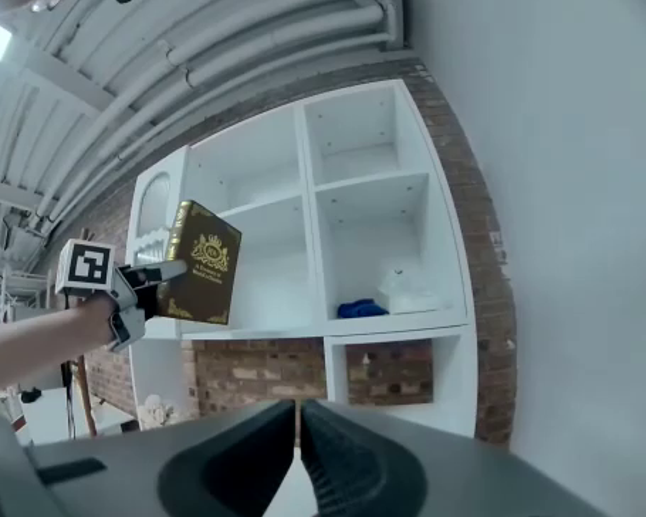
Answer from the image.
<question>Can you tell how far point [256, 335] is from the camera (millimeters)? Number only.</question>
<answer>438</answer>
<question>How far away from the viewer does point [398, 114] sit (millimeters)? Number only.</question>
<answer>567</answer>
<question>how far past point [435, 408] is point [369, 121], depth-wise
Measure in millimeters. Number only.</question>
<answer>161</answer>
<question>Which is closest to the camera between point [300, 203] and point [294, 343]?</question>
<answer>point [300, 203]</answer>
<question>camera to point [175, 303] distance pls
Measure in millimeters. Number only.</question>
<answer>305</answer>
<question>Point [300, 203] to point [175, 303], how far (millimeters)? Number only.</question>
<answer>365</answer>
